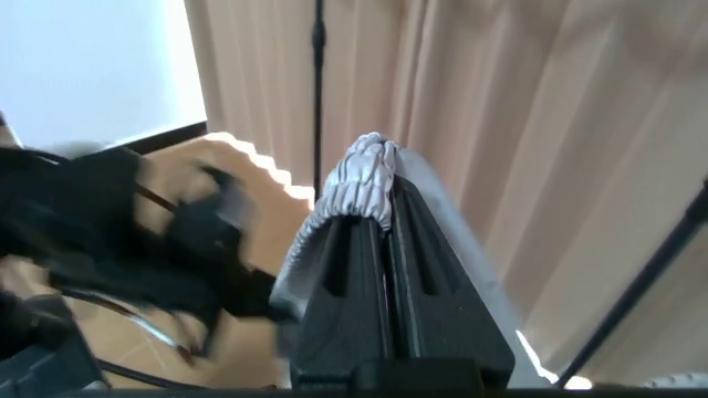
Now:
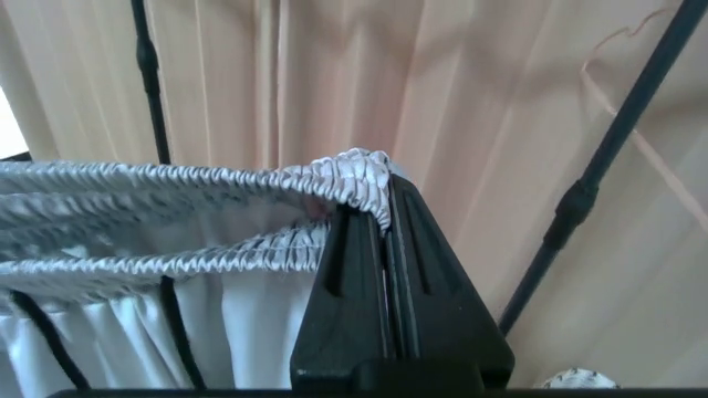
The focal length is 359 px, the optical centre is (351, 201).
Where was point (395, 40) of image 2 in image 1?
[540, 18]
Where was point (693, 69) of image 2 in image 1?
out of view
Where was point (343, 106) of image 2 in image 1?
[478, 84]
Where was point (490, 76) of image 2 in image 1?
[644, 53]
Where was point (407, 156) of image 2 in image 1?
[538, 135]
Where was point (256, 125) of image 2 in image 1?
[393, 100]
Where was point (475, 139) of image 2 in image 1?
[617, 120]
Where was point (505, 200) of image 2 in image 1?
[645, 188]
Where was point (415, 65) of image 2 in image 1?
[559, 43]
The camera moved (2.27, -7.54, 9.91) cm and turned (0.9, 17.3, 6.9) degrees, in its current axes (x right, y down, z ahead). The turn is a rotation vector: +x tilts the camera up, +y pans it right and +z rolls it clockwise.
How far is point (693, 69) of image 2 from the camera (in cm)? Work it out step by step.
Match in image 1: out of view, so can't triangulate
Depth: about 59.7 cm
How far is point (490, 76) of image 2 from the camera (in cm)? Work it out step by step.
Match in image 1: (644, 53)
Lens distortion: too large to triangulate
Depth: about 70.0 cm
